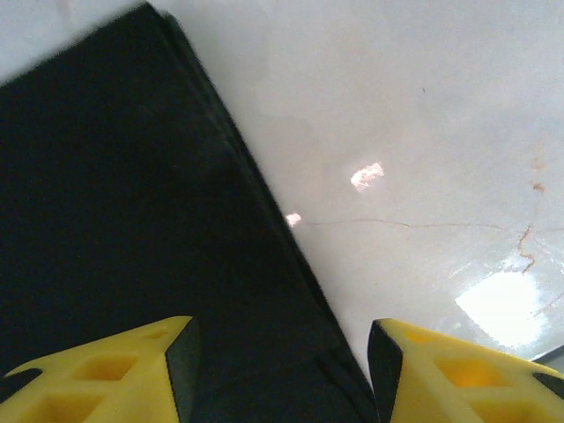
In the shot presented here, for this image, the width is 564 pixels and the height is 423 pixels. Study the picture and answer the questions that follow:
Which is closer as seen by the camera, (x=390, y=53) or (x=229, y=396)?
(x=390, y=53)

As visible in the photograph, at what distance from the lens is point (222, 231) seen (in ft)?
0.42

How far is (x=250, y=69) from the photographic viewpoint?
0.11 meters

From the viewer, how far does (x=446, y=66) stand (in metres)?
0.12

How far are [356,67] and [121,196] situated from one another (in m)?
0.09

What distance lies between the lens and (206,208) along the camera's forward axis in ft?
0.40

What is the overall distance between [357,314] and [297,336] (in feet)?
0.10

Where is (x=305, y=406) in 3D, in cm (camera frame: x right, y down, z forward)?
(1.3, 9.9, 17.5)

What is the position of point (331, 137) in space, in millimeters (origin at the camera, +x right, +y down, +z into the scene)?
(18, -26, 124)

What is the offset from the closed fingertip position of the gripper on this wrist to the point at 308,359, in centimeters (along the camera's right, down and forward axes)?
(1.2, 3.5, 6.6)

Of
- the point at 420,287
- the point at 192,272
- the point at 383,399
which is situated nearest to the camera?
the point at 383,399

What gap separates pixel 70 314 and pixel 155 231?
50 mm

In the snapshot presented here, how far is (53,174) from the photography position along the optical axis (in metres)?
0.11

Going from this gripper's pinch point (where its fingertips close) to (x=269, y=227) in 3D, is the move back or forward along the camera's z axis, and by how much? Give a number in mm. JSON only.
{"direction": "forward", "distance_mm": 35}

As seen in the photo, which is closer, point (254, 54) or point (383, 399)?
point (383, 399)

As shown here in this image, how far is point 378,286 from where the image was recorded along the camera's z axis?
0.16 meters

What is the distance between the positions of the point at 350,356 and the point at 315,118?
114 millimetres

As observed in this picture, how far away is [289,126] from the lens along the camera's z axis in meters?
0.12

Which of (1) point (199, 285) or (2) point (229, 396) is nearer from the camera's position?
(1) point (199, 285)

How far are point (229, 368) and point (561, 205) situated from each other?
0.542 feet

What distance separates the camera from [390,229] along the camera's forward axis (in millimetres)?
144

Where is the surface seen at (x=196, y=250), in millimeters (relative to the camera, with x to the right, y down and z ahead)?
(-31, 15, 129)

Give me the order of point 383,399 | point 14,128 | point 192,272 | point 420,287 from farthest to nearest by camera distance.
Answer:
point 420,287 → point 192,272 → point 14,128 → point 383,399

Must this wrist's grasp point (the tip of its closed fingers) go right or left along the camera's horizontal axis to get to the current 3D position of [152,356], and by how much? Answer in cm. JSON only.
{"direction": "left", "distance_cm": 2.7}

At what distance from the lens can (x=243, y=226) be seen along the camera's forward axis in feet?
0.42

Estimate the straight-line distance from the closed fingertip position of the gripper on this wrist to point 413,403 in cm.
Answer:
3.7
